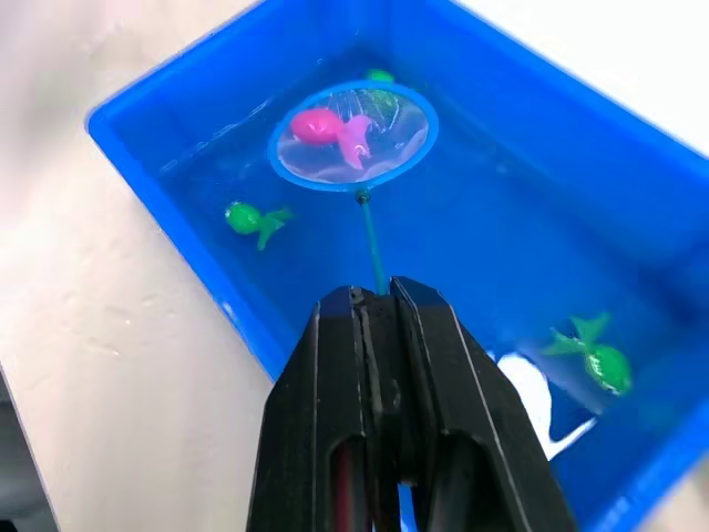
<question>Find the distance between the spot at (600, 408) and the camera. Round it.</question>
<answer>Somewhere near 0.19 metres.</answer>
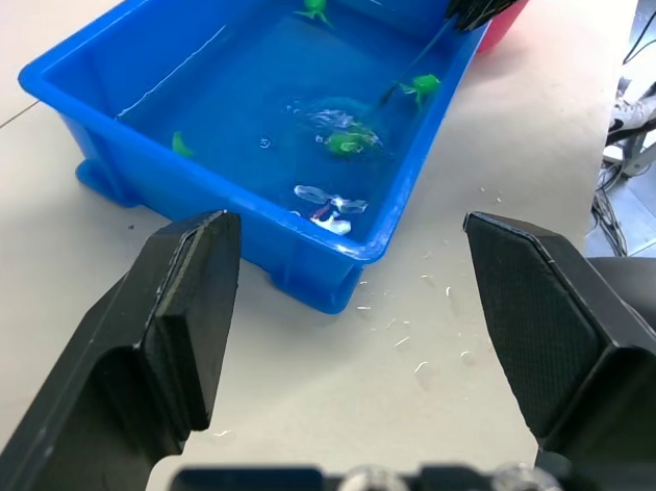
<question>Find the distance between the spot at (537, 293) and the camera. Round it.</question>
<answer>Somewhere near 0.07 metres.</answer>
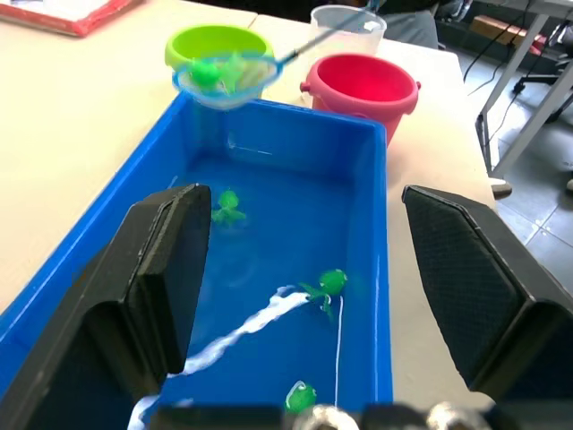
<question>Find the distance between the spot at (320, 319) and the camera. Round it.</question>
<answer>Somewhere near 0.24 metres.</answer>
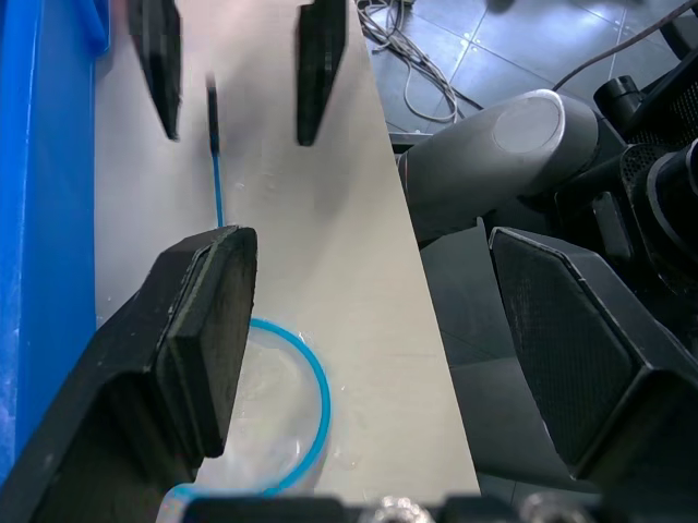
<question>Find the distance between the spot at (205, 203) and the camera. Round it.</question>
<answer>Somewhere near 0.21 metres.</answer>
